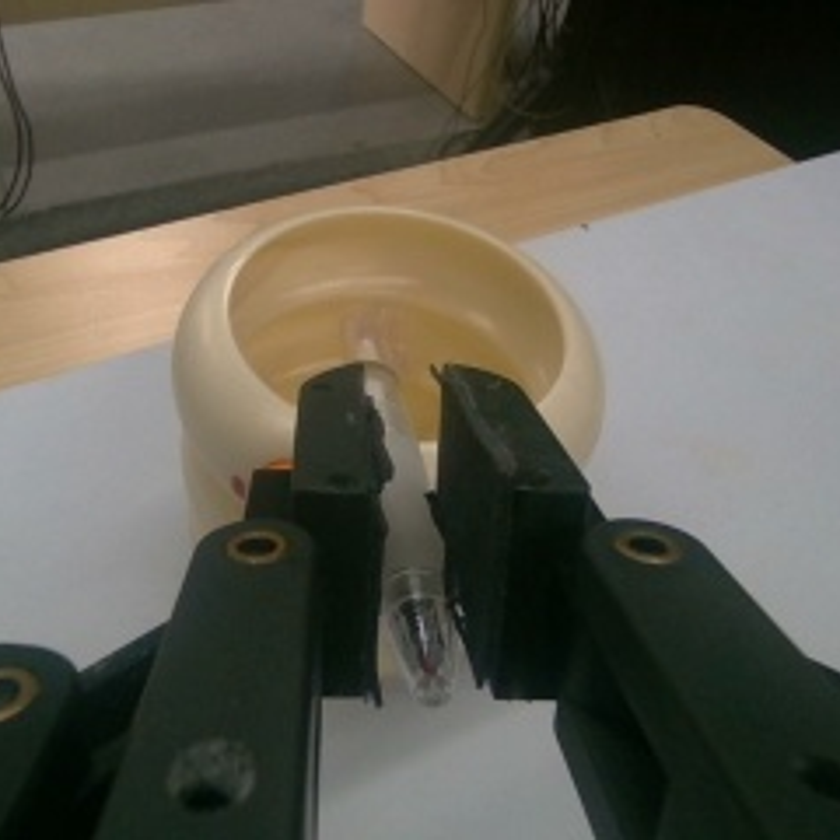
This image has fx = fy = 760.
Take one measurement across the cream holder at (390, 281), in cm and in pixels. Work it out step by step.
True size ≈ 9.8 cm
Edge pixels: (174, 388), (580, 312)
Size in the image = √((580 − 174)² + (388 − 312)²) = 413 px
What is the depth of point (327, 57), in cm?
198.9
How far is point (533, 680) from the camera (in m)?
0.085
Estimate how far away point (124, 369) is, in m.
0.296
